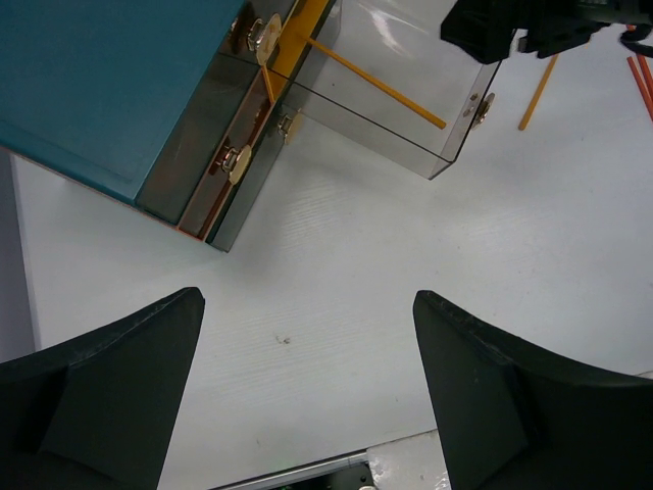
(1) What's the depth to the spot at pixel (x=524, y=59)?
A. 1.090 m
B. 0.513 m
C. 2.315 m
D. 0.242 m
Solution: B
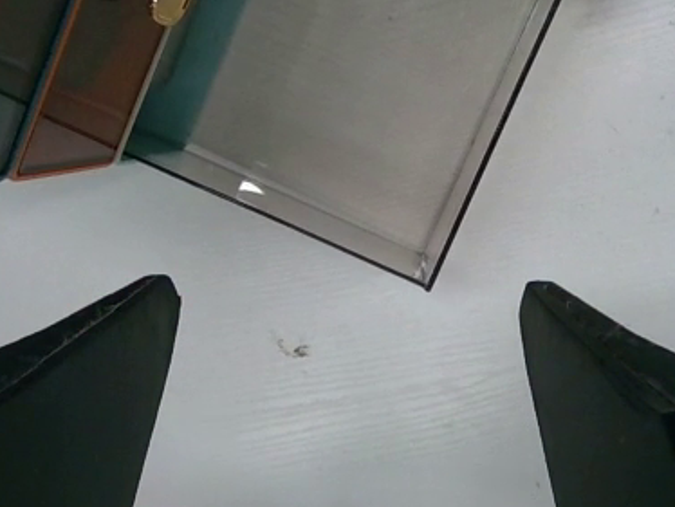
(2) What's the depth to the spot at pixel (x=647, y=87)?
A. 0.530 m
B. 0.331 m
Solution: B
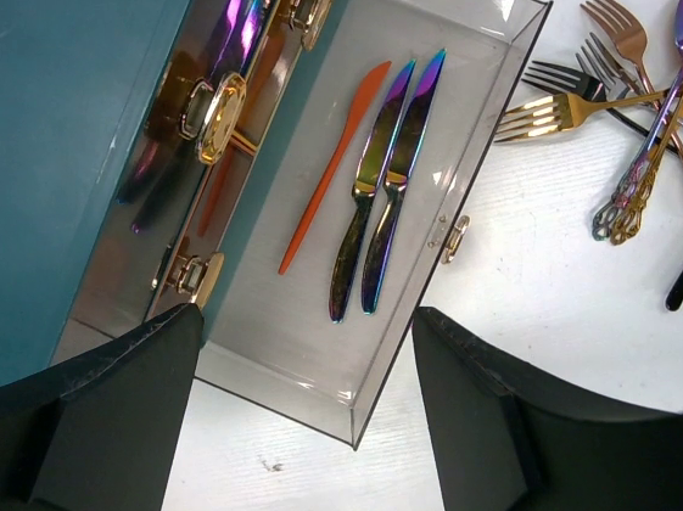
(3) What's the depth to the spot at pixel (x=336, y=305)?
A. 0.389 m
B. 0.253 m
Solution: A
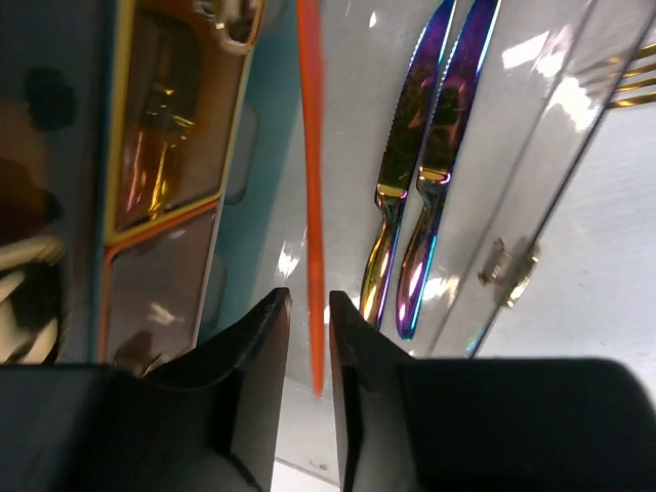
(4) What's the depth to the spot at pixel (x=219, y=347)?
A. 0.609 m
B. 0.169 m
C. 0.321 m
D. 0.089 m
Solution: D
